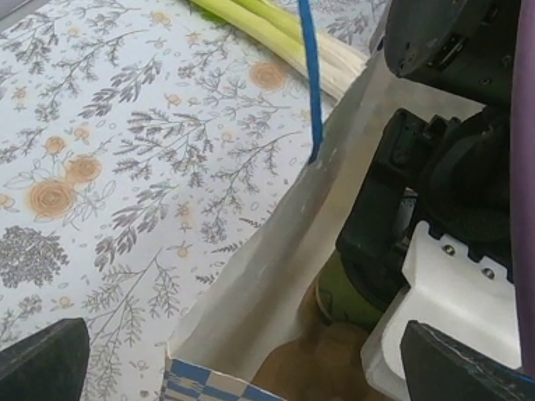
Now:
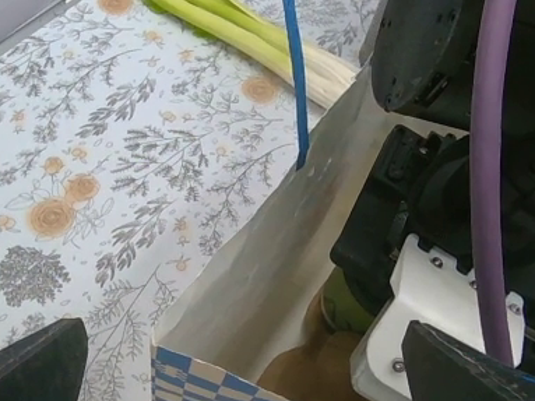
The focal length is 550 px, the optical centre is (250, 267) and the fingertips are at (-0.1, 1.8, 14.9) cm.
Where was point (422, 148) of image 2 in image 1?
[426, 133]
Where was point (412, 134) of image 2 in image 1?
[415, 119]
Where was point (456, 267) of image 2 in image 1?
[467, 254]
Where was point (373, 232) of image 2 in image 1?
[379, 220]
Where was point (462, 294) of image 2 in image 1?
[476, 283]
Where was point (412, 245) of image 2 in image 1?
[423, 232]
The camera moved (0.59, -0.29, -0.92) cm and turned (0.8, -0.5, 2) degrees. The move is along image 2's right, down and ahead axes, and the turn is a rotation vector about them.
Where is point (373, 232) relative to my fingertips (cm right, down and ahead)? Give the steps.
In image 1: (379, 220)
Lens distortion: small
Without the rotation = (379, 220) rotated by (-0.8, 0.5, -2) degrees = (382, 223)
Disparity in x = 382 - 373 = 9 px, too small to triangulate
Estimated depth ~ 26.8 cm
Right of the camera = (x - centre x) * depth / focal length = (373 - 250) * 26.8 / 550 = 6.0 cm
Down from the camera = (y - centre y) * depth / focal length = (232 - 267) * 26.8 / 550 = -1.7 cm
Offset = (right, down, depth) - fingertips = (6.0, -1.7, 26.8) - (-0.1, 1.8, 14.9) = (6.1, -3.5, 11.9) cm
Would closing now pinch that exact spot? no
